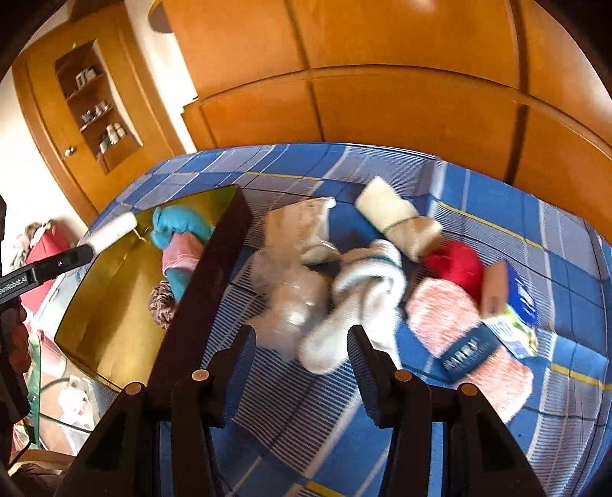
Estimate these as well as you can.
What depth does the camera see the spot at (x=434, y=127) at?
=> 288 mm
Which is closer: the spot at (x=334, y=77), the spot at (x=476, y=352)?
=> The spot at (x=476, y=352)
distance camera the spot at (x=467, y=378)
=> 109 mm
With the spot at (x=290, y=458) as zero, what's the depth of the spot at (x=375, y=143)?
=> 256 mm
